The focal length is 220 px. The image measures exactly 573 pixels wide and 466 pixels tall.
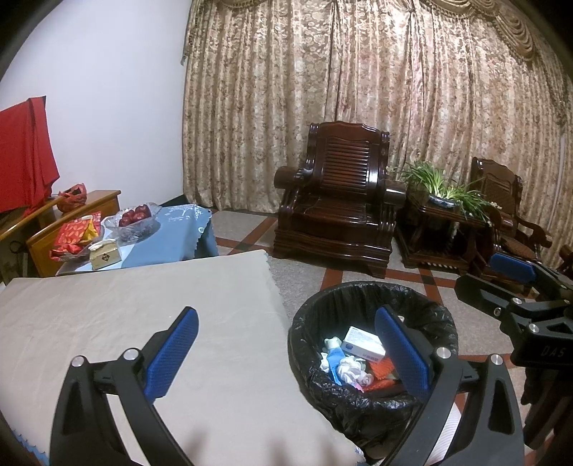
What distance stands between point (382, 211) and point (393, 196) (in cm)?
16.1

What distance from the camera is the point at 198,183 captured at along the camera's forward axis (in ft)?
7.83

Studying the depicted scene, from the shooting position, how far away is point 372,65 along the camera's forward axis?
1.37m

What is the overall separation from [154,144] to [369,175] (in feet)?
6.99

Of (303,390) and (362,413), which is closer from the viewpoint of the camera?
(362,413)

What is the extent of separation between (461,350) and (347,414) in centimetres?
104.7

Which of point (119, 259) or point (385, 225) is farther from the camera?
point (385, 225)

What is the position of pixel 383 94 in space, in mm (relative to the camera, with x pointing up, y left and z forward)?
(1333, -867, 1486)

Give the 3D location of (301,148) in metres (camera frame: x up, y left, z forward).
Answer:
(0.902, -0.136, 1.938)

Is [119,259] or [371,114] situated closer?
[119,259]

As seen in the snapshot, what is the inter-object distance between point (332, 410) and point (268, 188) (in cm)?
218.0

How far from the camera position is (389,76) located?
54.23 inches

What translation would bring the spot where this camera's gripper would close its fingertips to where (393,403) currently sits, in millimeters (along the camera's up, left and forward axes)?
(-192, -152, 92)

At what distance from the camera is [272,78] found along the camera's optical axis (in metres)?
1.71

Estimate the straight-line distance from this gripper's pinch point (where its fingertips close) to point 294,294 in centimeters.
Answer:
112.8

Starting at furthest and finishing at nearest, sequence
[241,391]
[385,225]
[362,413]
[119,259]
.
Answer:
1. [385,225]
2. [119,259]
3. [241,391]
4. [362,413]

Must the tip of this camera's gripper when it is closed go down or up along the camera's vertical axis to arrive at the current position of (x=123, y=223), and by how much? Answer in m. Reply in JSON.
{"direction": "up", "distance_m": 0.118}

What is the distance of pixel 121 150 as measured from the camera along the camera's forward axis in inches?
57.10

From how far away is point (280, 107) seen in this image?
1848 millimetres

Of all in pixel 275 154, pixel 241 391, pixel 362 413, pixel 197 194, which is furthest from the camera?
pixel 197 194

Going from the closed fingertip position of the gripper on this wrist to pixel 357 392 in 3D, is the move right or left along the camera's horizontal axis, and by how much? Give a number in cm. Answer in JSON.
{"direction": "right", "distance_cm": 10.3}

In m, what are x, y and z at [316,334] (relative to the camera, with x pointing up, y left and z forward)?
(-0.201, -0.067, 0.457)

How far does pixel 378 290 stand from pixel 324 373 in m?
0.28

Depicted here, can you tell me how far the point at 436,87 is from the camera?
4.054 ft

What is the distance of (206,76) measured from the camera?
1.80 m

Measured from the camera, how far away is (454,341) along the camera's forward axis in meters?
0.31

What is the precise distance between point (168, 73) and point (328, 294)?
2.69 m
